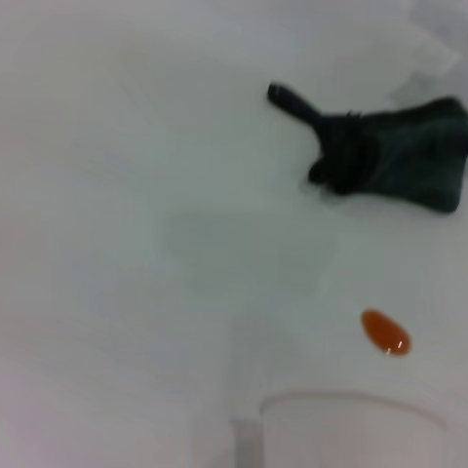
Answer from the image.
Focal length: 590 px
**Question:** Checking: how far is the rag from my camera right now? Roughly is fine. Spell it out.
**Answer:** thirty-seven centimetres

**Question:** What is the length of the stain at its widest or tallest, whichever is longer? Roughly is fine. Spell it out.
**Answer:** three centimetres

**Question:** camera to the stain distance pls
Roughly is fine. Spell it out.
**Answer:** thirty-two centimetres

